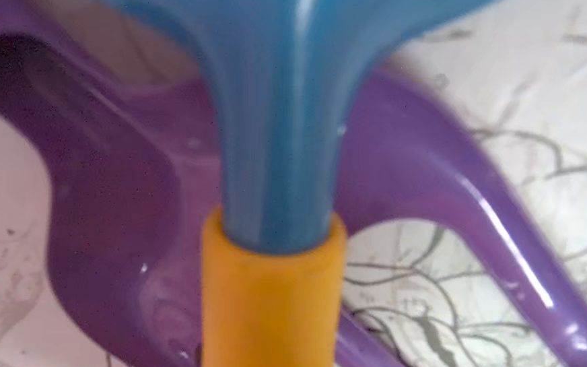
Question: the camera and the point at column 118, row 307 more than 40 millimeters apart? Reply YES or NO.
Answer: YES

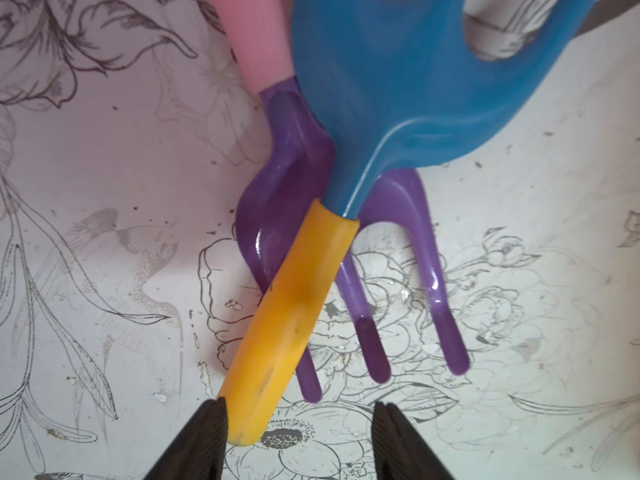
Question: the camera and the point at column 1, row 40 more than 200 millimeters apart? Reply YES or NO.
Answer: NO

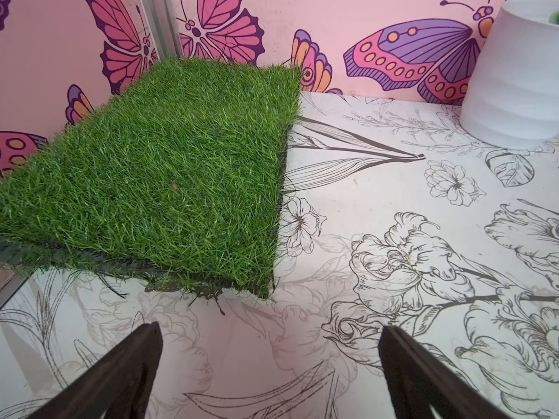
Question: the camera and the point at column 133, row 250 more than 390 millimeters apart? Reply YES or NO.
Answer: NO

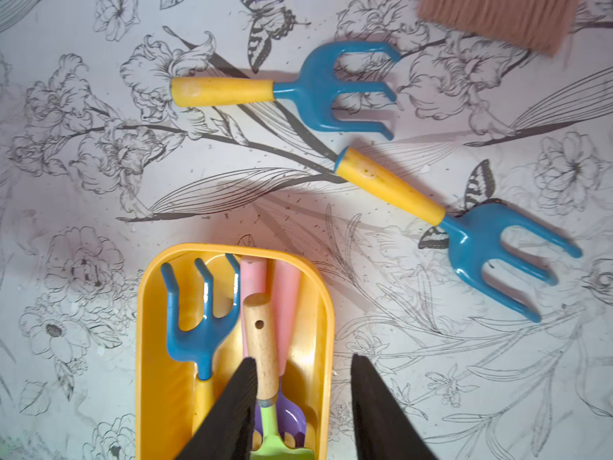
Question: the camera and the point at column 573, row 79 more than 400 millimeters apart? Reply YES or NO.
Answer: NO

